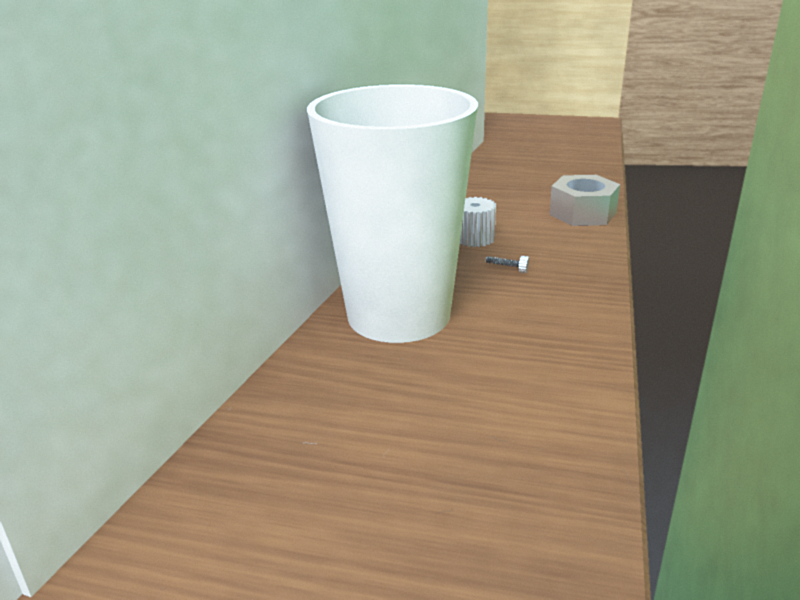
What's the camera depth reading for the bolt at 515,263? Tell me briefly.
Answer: Approximately 16.2 in.
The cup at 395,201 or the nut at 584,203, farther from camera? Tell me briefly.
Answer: The nut lies farther out.
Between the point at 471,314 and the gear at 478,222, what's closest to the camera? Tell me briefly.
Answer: Looks like the point at 471,314.
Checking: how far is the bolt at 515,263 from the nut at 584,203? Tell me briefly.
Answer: Roughly 3.2 in in a straight line.
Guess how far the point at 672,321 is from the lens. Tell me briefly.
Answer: Roughly 79.3 in.
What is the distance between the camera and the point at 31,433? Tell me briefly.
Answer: Estimated at 8.6 in.
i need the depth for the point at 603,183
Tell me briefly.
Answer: That's 18.8 in.
